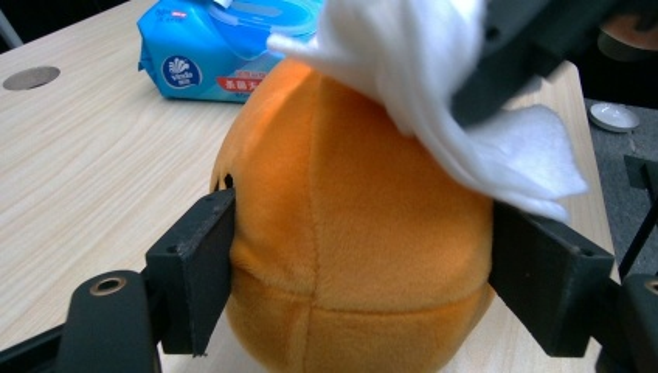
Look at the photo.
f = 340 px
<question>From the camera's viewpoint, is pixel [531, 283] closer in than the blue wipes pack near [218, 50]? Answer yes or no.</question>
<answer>Yes.</answer>
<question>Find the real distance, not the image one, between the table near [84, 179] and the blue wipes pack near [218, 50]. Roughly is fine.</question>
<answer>Approximately 5 in.</answer>
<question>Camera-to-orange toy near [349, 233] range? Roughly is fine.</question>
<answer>Approximately 3 in.</answer>
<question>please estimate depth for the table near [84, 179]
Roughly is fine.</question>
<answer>Approximately 9 in.</answer>
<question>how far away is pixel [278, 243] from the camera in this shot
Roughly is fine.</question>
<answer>Approximately 3 in.</answer>
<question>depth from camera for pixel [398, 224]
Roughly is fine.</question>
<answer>Approximately 3 in.</answer>
